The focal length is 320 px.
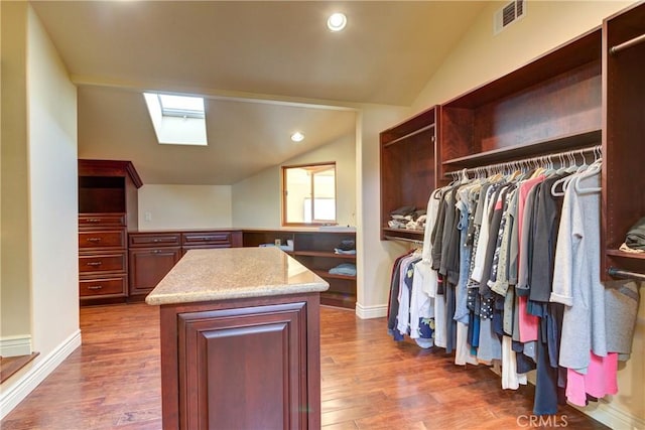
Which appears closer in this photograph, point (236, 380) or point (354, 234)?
point (236, 380)

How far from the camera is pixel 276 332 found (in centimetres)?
122

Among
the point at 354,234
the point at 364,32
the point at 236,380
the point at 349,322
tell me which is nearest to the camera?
the point at 236,380

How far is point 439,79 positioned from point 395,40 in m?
0.65

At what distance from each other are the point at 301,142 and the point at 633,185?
3.29m

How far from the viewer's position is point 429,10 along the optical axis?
7.86 feet

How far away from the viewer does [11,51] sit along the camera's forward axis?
1.99m

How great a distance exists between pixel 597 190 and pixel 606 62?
0.55 meters

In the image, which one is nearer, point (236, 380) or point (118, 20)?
point (236, 380)

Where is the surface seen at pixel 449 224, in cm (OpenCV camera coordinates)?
(83, 6, 208)

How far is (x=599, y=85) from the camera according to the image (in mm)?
1718

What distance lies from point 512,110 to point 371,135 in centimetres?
143

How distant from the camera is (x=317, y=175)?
459 cm

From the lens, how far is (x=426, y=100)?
3.21 m

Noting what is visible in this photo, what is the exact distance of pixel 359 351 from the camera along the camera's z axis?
2.62 meters

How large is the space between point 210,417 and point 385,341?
6.43 ft

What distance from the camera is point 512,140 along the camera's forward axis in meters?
2.24

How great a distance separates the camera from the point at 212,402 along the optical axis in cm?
116

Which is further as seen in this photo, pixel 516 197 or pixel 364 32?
pixel 364 32

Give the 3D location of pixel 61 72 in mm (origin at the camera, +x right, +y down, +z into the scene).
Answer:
(-1990, -1093, 2441)

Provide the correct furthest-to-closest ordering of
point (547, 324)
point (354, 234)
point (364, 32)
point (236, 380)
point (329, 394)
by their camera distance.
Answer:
1. point (354, 234)
2. point (364, 32)
3. point (329, 394)
4. point (547, 324)
5. point (236, 380)

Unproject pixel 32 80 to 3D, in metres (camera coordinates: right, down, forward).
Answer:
(-1.86, -0.87, 2.06)

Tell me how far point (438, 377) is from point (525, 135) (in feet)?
5.78
